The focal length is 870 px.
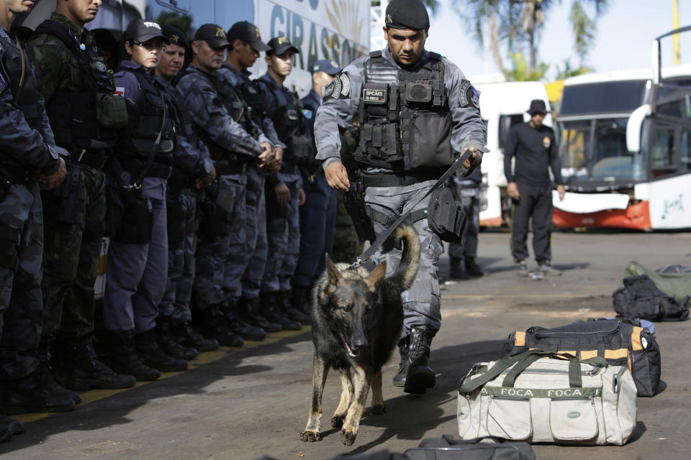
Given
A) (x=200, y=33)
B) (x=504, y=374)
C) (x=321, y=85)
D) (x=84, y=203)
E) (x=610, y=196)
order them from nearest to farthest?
(x=504, y=374)
(x=84, y=203)
(x=200, y=33)
(x=321, y=85)
(x=610, y=196)

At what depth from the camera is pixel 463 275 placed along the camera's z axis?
1225 cm

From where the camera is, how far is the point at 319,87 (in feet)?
31.0

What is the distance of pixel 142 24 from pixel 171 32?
1.58ft

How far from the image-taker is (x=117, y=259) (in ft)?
19.3

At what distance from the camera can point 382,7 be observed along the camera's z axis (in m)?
15.3

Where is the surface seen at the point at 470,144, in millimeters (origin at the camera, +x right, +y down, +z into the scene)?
(750, -513, 5238)

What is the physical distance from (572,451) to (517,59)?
36.6 metres

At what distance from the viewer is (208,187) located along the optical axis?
6852mm

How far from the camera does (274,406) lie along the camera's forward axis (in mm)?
5074

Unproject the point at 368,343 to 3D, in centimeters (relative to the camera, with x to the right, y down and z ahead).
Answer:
(11, 54, 417)

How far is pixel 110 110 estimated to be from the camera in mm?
5328

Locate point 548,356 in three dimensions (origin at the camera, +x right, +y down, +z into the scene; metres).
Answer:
(1.05, 0.65, 4.50)

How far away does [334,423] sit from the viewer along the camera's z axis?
14.8 feet

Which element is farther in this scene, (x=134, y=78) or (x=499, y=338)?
(x=499, y=338)

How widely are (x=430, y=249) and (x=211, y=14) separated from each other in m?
3.50

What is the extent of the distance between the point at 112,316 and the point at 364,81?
90.6 inches

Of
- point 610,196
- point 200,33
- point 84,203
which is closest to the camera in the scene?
point 84,203

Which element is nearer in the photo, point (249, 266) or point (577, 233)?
point (249, 266)

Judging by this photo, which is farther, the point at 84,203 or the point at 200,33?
the point at 200,33

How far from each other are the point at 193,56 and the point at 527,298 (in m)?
4.87

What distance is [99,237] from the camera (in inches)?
216

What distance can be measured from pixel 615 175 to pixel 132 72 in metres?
16.3
